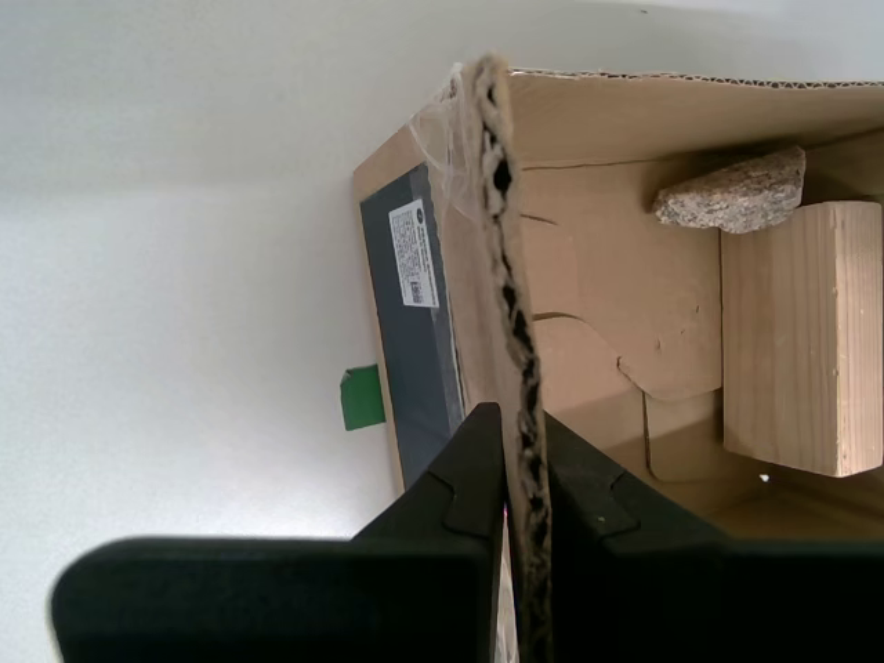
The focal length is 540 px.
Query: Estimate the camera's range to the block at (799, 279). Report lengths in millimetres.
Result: about 249 millimeters
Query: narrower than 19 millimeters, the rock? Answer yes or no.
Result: no
